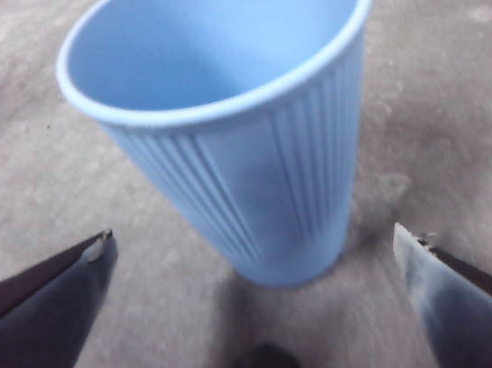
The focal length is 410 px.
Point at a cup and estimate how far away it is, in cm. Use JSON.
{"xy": [215, 65], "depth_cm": 16.0}
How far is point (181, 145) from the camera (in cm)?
8.9
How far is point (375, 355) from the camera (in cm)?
14.3
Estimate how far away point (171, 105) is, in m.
0.15
